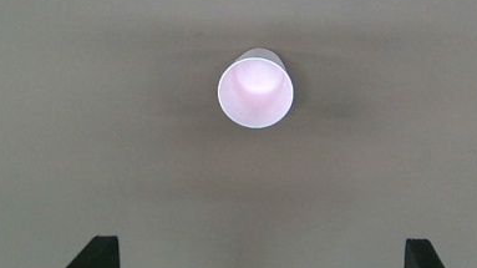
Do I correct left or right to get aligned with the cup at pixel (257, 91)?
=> The cup at pixel (257, 91)? left.
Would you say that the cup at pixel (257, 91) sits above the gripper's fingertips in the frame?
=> Yes.
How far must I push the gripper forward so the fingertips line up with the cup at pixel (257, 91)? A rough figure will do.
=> The cup at pixel (257, 91) is 39cm ahead.
